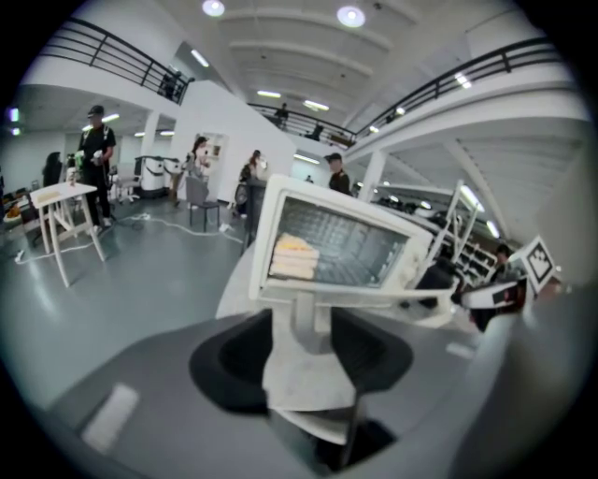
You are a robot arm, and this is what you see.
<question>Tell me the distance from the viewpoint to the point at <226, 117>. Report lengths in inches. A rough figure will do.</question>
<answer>Around 109 inches.</answer>
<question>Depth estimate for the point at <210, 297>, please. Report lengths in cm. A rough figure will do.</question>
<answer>The camera is 107 centimeters from the point at <210, 297>.</answer>
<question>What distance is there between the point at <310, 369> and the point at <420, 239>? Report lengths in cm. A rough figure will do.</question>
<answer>It comes to 38 centimeters.</answer>
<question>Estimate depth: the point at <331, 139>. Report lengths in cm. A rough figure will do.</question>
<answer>That's 450 centimeters.</answer>
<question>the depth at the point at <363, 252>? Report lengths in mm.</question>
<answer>Approximately 462 millimeters.</answer>
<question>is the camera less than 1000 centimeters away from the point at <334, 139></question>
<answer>Yes.</answer>
